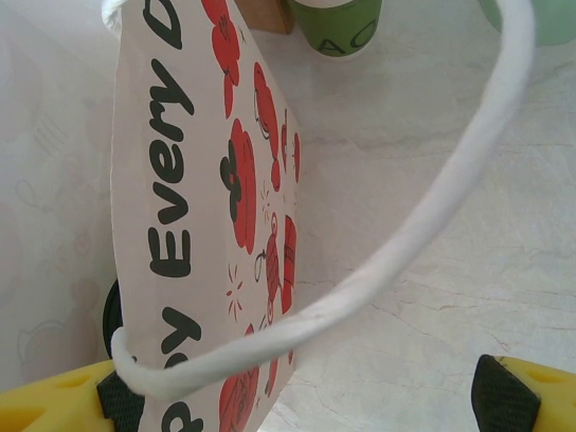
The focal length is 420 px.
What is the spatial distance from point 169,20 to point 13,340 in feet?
0.611

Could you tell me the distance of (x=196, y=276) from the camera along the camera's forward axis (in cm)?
11.7

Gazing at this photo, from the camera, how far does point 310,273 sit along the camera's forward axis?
350 mm

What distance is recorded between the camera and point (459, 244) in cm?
33.0

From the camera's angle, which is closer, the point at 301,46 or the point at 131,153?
the point at 131,153

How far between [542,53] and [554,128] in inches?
2.57

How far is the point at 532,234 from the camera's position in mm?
320

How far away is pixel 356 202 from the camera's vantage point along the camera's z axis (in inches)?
13.84

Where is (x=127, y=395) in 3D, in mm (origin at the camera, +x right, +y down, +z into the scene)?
(-34, 38, 87)

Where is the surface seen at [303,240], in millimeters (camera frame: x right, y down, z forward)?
(13, 21, 356)

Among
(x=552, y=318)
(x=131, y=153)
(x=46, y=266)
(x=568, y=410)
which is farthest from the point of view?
(x=552, y=318)

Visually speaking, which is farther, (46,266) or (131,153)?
(46,266)

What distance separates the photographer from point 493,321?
0.317m

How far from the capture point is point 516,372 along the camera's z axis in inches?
3.04

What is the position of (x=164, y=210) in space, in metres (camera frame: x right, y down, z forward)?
(-0.030, -0.001, 0.103)

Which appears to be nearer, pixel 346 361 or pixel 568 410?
pixel 568 410

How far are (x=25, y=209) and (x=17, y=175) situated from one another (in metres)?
0.018

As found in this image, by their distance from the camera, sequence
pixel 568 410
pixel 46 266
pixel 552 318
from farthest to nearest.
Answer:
pixel 552 318
pixel 46 266
pixel 568 410

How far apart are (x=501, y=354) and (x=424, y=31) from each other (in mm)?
276

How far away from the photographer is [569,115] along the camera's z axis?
327 mm

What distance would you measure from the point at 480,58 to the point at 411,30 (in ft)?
0.210

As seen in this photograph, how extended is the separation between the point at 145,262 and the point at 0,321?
0.159 metres

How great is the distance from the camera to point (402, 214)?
343 mm
